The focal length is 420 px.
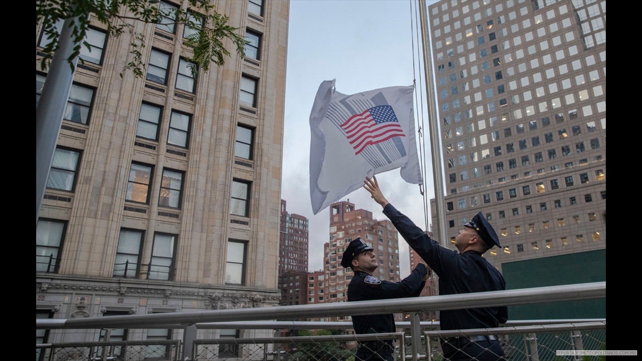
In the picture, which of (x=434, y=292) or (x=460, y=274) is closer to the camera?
(x=460, y=274)

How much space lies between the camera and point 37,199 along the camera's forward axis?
414cm

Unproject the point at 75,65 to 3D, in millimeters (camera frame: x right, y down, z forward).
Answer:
(-3145, -1479, 5375)

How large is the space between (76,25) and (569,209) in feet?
272

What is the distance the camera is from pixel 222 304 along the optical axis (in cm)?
2092

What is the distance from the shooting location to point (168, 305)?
65.2ft

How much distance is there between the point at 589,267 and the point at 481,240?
43.9 feet

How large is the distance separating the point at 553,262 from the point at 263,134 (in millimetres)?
16410

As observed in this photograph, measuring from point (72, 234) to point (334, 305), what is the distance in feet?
63.2

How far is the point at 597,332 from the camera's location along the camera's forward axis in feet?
22.4

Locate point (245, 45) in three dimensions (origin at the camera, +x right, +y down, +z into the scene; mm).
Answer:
(-5143, -9181, 28516)

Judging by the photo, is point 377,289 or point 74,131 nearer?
point 377,289

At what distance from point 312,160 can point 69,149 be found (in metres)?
17.1

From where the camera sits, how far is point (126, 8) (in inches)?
809

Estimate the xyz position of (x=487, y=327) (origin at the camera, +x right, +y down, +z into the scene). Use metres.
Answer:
(1.31, 1.16, 3.31)

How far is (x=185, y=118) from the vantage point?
23.4 meters

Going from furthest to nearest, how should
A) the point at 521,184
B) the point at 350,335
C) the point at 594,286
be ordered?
the point at 521,184
the point at 350,335
the point at 594,286

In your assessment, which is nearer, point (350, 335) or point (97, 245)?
point (350, 335)

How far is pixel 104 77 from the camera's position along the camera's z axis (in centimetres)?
2112

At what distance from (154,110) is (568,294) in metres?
23.1

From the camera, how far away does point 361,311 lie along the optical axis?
10.00 feet

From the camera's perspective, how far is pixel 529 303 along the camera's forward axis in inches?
106

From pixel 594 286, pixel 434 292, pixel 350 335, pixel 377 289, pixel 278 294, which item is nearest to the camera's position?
pixel 594 286
